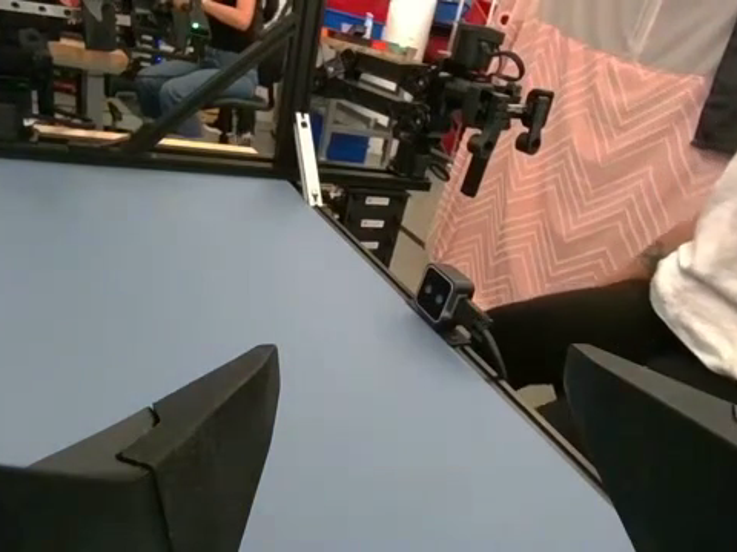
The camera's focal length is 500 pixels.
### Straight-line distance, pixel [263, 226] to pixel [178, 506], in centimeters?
Estimated: 60.9 centimeters.

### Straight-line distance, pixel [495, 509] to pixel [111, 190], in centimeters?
Estimated: 59.0 centimeters.

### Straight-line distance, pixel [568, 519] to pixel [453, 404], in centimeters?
Estimated: 12.0 centimeters.

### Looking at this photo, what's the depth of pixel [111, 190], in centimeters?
Depth: 64.4 centimeters.

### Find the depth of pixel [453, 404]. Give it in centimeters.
Roughly 40.5 centimeters.

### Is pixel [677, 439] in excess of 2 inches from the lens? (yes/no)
yes

